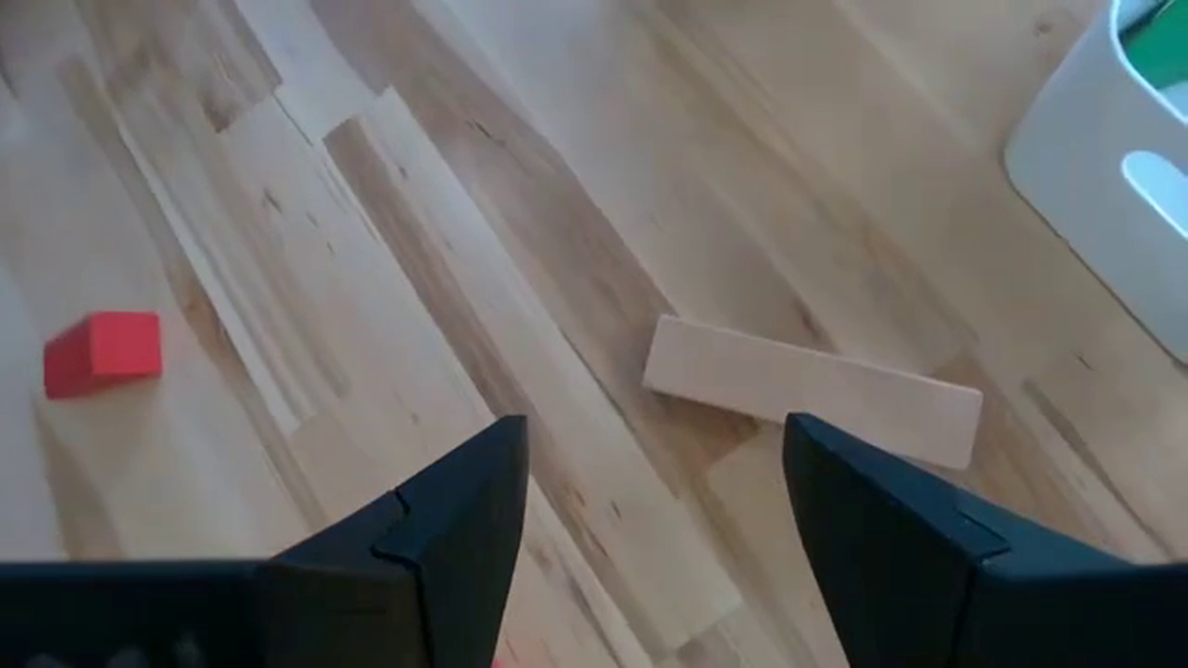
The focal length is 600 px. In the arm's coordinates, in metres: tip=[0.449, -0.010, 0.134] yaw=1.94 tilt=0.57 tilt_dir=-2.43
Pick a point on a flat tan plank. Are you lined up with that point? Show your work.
Flat tan plank: pixel (813, 388)
Where the gripper would land: (703, 440)
Offset right in the picture ≈ 0.043 m
Offset up in the picture ≈ 0.020 m
Picture right, in the arm's axes = (cos(yaw), sin(yaw)) = (cos(1.94), sin(1.94)) = (-0.361, 0.933)
Picture up, in the arm's axes = (-sin(yaw), cos(yaw)) = (-0.933, -0.361)
Move = offset right × picture right + offset up × picture up = 0.043 × (-0.361, 0.933) + 0.020 × (-0.933, -0.361) = (-0.034, 0.033) m
New position = tip + move = (0.449, -0.010) + (-0.034, 0.033) = (0.415, 0.023) m
Distance to move = √((-0.034)² + 0.033²) = 0.047 m
Lined up (within 0.02 m)? 0.047 ≥ 0.02, so no
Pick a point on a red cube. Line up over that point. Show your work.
Red cube: pixel (103, 349)
Where the gripper would land: (703, 440)
Offset right in the picture ≈ -0.265 m
Offset up in the picture ≈ 0.039 m
Picture right, in the arm's axes = (cos(yaw), sin(yaw)) = (cos(1.94), sin(1.94)) = (-0.361, 0.933)
Picture up, in the arm's axes = (-sin(yaw), cos(yaw)) = (-0.933, -0.361)
Move = offset right × picture right + offset up × picture up = -0.265 × (-0.361, 0.933) + 0.039 × (-0.933, -0.361) = (0.059, -0.261) m
New position = tip + move = (0.449, -0.010) + (0.059, -0.261) = (0.508, -0.271) m
Distance to move = √(0.059² + (-0.261)²) = 0.268 m
Lined up already (within 0.02 m)? 0.268 ≥ 0.02, so no
